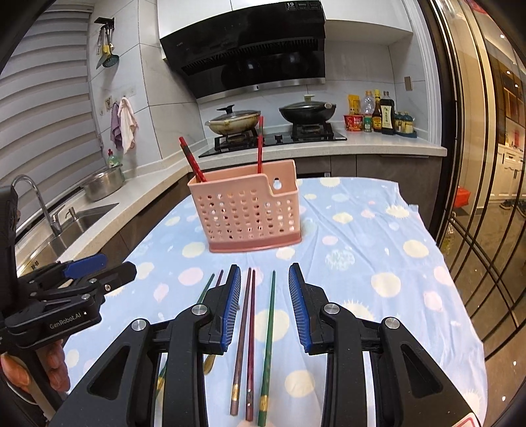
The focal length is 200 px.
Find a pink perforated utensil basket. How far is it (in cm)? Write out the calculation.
Position in the image: (247, 209)
Endpoints: (199, 215), (298, 201)
Apparent span = √((298 − 199)² + (215 − 201)²) = 100 px
Real span ≈ 17.7 cm
Distance from the camera = focal length × real span ÷ apparent span = 200 × 17.7 ÷ 100 = 35.4 cm
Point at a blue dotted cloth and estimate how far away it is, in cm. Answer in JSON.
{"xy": [368, 248], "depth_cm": 33.2}
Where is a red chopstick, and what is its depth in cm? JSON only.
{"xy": [200, 177], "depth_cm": 36.7}
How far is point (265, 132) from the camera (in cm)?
131.3
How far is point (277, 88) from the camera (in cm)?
115.3
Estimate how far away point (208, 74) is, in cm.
102.3
